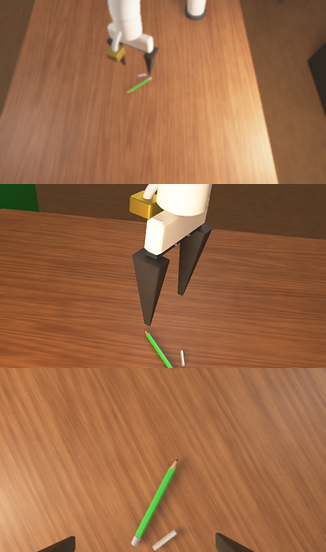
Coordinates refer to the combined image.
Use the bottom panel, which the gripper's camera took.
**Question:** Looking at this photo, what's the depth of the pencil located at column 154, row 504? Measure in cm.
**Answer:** 23.4 cm from the camera.

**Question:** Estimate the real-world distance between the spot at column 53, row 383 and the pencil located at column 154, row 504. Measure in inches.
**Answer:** Straight line: 7.3 in.

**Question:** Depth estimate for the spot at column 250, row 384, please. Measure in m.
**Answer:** Somewhere near 0.241 m.

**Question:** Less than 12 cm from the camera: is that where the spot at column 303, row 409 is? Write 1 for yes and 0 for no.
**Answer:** 0

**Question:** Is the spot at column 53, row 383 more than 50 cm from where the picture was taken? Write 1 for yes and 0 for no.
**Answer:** 0

